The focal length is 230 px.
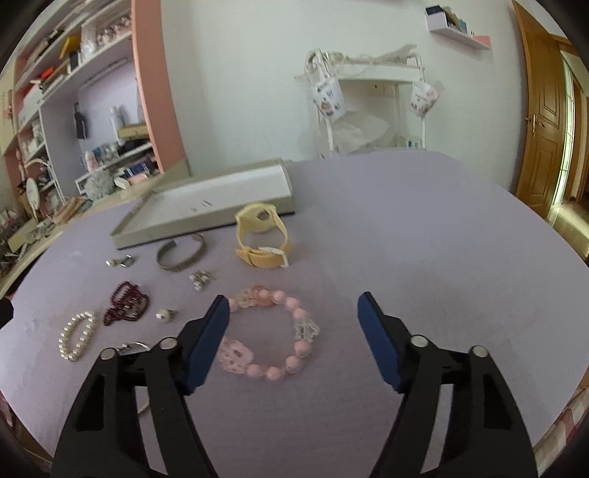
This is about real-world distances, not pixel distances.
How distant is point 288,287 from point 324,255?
0.054m

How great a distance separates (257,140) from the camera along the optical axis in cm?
90.3

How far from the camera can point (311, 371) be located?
0.135 metres

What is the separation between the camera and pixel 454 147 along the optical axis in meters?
0.990

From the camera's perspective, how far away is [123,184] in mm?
631

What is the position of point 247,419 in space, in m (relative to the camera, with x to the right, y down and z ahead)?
(-0.029, 0.115, 0.108)

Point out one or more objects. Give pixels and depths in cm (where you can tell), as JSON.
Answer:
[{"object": "tray", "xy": [154, 235], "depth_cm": 28.5}, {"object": "pink bracelet", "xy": [271, 333]}]

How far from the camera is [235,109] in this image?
0.811 meters

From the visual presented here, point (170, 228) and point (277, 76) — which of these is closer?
point (170, 228)

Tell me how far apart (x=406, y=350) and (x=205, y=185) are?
45.3cm

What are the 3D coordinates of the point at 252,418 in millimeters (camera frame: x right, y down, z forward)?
(-26, 114, 109)

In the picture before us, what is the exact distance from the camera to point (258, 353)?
150mm

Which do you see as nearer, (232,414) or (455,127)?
(232,414)

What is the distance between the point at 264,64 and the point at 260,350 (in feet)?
3.180

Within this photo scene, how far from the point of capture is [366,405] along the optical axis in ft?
0.356

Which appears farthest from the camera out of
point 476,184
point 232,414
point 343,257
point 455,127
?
point 455,127

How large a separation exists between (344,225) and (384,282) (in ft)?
0.322

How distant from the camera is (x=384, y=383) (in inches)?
4.67
